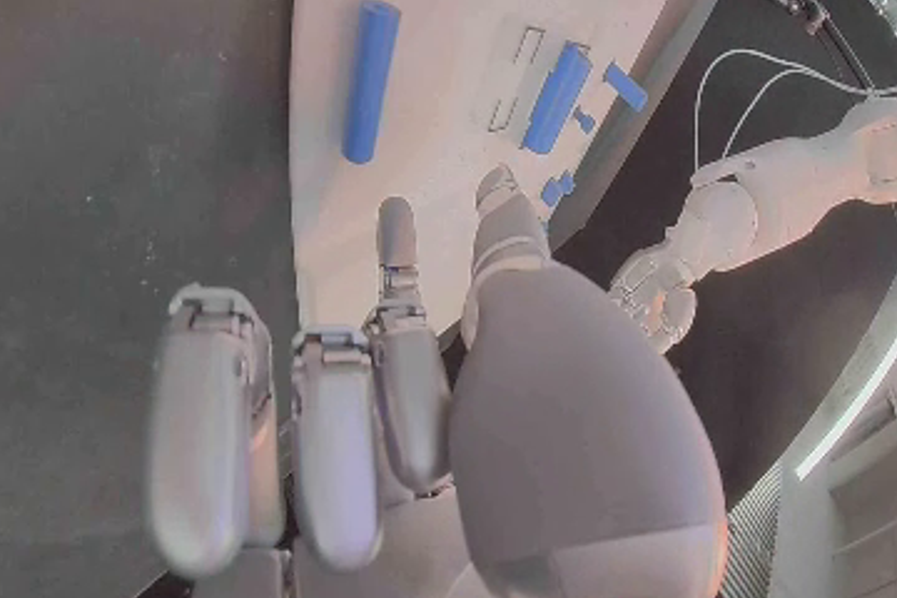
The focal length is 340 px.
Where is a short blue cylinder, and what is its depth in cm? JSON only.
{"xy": [377, 21], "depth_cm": 9.3}
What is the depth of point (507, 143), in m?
0.240
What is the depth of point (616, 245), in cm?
82.4
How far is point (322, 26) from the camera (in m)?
0.092
